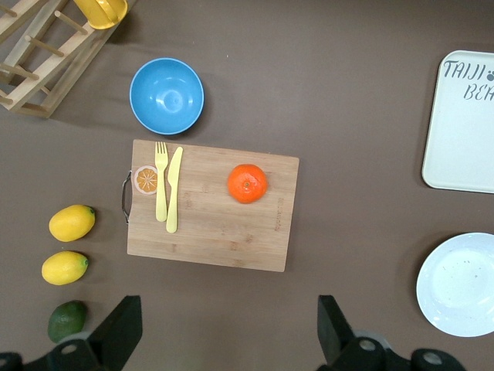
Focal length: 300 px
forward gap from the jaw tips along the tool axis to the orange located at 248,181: 38.2 cm
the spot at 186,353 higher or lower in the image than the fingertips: lower
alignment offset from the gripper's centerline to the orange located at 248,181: 0.7 cm right and 4.3 cm up
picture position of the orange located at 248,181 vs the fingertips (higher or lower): higher
